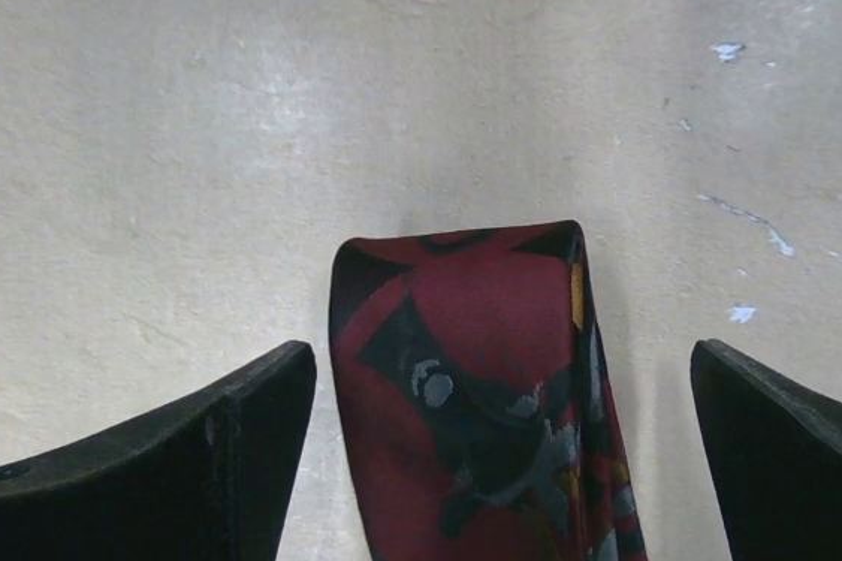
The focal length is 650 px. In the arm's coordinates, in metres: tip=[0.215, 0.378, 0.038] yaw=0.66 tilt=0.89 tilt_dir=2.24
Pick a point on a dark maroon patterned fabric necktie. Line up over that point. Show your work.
Dark maroon patterned fabric necktie: pixel (476, 409)
Where the gripper would land: (501, 352)
Gap right in the image ≈ -0.004 m
Gap up in the image ≈ -0.008 m
Image right, in the arm's axes = (cos(yaw), sin(yaw)) = (cos(0.66), sin(0.66)) = (0.790, 0.613)
Image up, in the arm's axes = (-sin(yaw), cos(yaw)) = (-0.613, 0.790)
Move = gap right · image right + gap up · image up = -0.004 · (0.790, 0.613) + (-0.008) · (-0.613, 0.790) = (0.002, -0.009) m
New position = tip + move = (0.215, 0.378) + (0.002, -0.009) = (0.217, 0.369) m
Distance to move = √(0.002² + (-0.009)²) = 0.009 m
Lined up before moving (within 0.02 m)? 0.009 < 0.02, so yes
